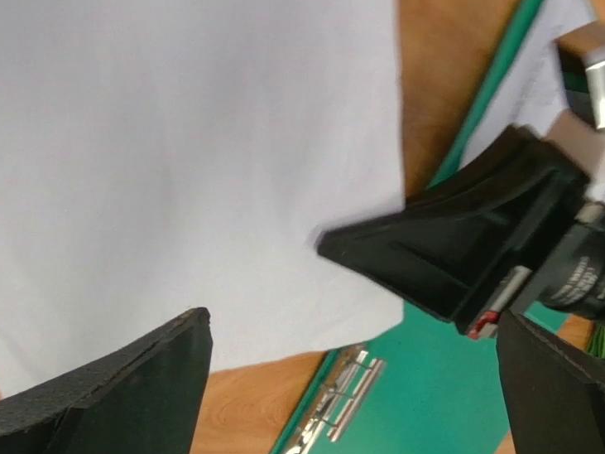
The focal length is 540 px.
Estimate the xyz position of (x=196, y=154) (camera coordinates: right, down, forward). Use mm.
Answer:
(-53, -37, 284)

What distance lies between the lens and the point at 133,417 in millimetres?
100

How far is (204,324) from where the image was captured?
0.147 m

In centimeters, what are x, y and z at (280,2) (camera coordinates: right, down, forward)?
(-1.0, -11.5, 28.5)

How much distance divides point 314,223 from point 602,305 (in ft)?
0.566

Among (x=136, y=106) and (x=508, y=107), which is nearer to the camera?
(x=136, y=106)

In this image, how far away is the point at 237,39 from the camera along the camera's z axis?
0.915ft

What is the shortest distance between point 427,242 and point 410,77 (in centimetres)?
13.1

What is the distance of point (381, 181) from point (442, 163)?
0.059 meters

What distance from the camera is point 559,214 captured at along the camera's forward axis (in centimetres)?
24.7

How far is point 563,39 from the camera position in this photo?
246mm

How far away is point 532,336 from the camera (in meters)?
0.116

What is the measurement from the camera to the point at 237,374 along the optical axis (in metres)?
0.343

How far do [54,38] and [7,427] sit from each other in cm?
20.4

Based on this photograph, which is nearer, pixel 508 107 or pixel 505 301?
pixel 505 301

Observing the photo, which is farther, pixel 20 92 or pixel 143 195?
pixel 143 195

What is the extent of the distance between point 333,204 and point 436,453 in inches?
12.30

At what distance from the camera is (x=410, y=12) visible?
13.08 inches

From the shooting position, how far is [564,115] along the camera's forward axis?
0.827 ft

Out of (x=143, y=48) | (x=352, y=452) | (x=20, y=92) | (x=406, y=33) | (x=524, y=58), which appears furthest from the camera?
(x=352, y=452)

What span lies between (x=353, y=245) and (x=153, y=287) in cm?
10.9

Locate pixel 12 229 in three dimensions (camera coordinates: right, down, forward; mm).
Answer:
(-126, 2, 248)

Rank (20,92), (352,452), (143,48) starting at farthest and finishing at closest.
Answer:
(352,452), (143,48), (20,92)
